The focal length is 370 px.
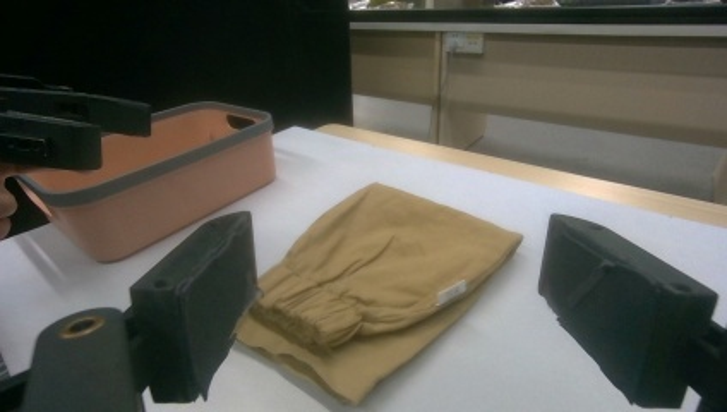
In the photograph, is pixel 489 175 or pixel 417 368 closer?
pixel 417 368

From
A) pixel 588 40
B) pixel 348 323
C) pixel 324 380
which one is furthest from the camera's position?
pixel 588 40

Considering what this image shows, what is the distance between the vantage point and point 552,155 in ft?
7.030

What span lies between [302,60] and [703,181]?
2003 mm

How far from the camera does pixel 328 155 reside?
0.599 meters

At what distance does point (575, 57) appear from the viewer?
145.9 centimetres

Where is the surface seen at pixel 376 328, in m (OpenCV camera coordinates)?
(0.010, 0.088, 0.268)

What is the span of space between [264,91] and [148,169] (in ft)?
3.205

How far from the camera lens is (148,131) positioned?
26.5 cm

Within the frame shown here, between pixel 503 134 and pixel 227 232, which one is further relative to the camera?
pixel 503 134

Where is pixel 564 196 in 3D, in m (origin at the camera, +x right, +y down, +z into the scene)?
(0.246, -0.011, 0.452)

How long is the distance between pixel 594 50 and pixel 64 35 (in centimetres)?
166.3

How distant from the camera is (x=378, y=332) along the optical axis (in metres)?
0.268

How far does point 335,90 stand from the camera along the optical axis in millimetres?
1529

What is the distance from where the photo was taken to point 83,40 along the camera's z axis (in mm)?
838

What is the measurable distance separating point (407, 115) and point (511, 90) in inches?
45.98

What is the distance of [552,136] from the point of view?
2.373 metres

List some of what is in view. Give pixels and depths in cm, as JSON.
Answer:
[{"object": "tan garment", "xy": [386, 266], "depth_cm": 33.2}, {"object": "pink bin", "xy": [155, 175], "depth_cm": 38.6}]
